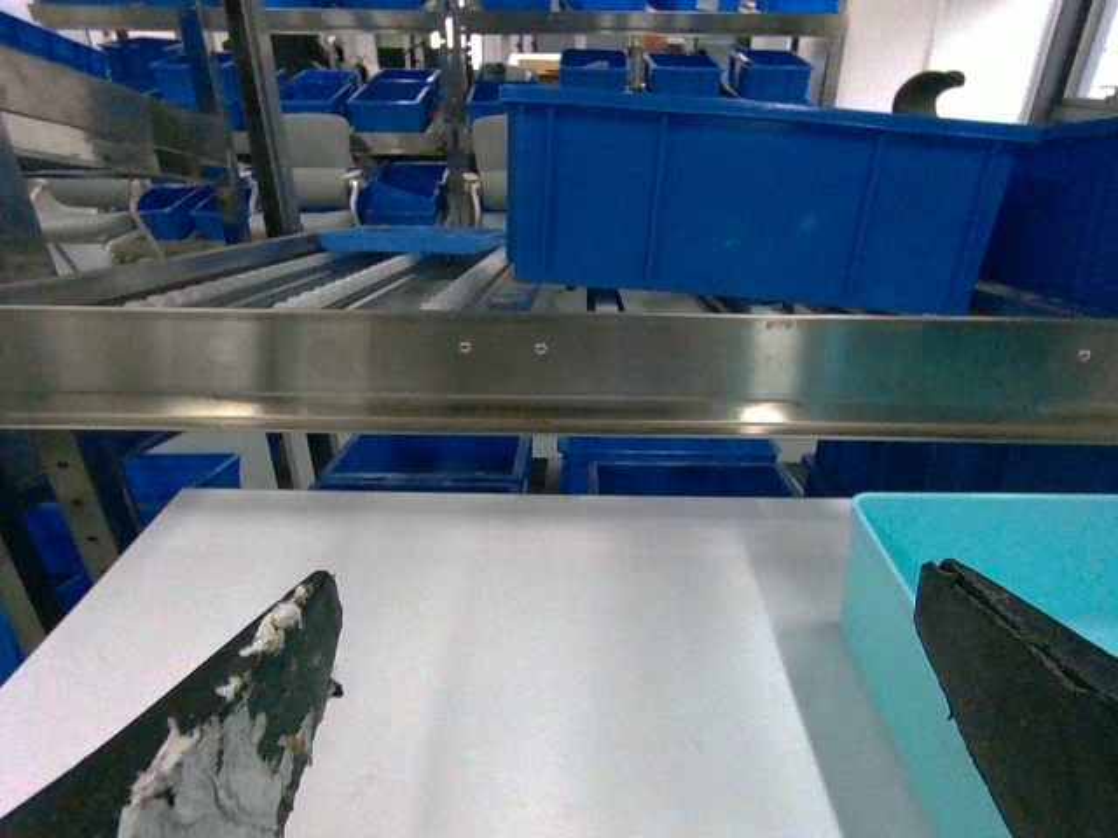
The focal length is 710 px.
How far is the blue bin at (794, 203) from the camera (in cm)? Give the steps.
Actual size ~ 44.1 cm
Edge pixels: (510, 179), (992, 221)
Size in the image = sqrt((992 - 510)**2 + (221 - 179)**2) = 484 px
Distance from the camera = focal length * actual size / size in the image = 710 * 44.1 / 484 = 64.7 cm
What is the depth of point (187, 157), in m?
1.25
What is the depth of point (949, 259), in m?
0.66
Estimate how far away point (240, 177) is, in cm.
125.8
